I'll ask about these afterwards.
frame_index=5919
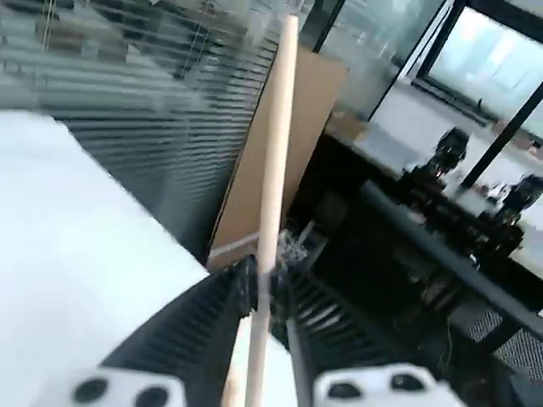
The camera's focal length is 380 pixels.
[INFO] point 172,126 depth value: 97.1 centimeters
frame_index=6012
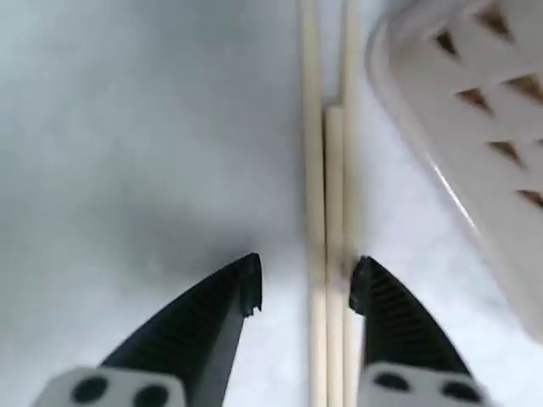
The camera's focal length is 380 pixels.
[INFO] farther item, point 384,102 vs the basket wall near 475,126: Point 384,102
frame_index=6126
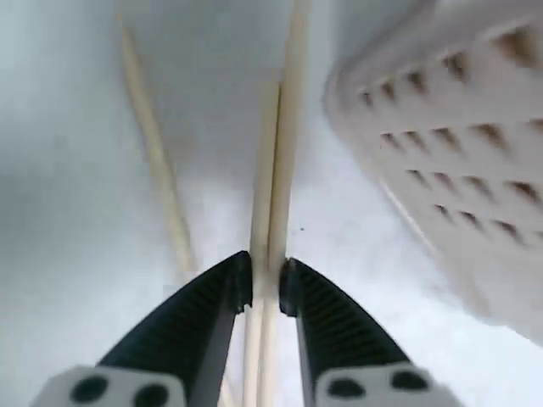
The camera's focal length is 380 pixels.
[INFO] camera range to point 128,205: 15.4 centimeters
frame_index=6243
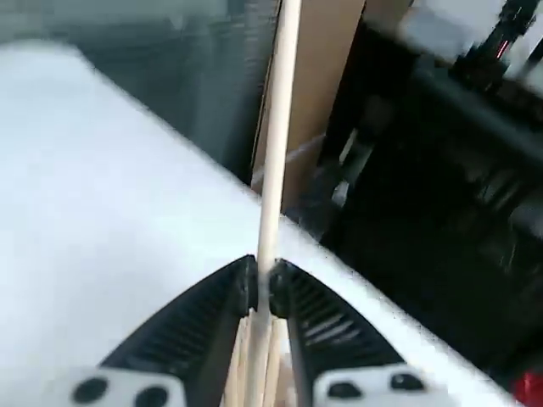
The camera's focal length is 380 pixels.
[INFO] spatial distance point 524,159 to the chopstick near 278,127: 39.4 centimeters
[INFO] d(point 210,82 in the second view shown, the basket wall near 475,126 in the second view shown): 8.0 centimeters
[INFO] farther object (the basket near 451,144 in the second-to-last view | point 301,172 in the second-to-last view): Point 301,172 in the second-to-last view
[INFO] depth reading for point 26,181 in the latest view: 41.0 centimeters
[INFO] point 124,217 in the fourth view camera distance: 41.4 centimeters
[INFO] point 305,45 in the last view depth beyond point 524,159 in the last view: 65.6 centimeters
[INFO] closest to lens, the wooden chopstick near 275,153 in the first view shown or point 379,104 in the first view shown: The wooden chopstick near 275,153 in the first view shown
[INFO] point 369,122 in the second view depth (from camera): 13.1 centimeters
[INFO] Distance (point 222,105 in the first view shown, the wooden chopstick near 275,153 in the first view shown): 97.8 centimeters
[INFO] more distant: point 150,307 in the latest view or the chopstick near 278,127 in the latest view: Point 150,307 in the latest view
